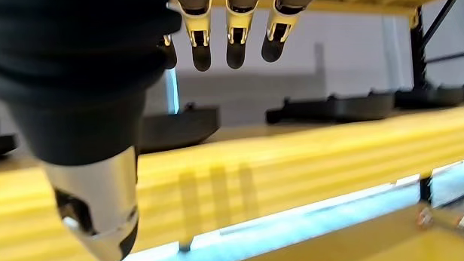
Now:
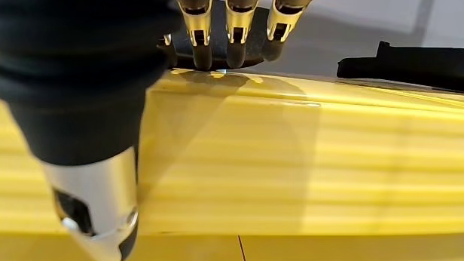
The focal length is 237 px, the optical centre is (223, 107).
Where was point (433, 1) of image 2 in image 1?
[323, 48]
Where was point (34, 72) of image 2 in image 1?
on the gripper
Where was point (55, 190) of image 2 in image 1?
on the gripper
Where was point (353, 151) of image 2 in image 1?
[263, 187]
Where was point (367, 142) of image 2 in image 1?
[268, 179]
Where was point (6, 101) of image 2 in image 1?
on the gripper
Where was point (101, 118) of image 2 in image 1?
on the gripper
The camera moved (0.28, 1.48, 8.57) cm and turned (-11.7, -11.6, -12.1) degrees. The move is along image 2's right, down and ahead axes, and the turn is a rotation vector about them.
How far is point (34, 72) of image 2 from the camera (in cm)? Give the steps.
Same point in image 1: it moves with the camera, so can't triangulate
Estimated depth ≈ 4.8 cm
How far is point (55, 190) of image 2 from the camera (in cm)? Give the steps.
Same point in image 1: it moves with the camera, so can't triangulate
Estimated depth ≈ 6.8 cm
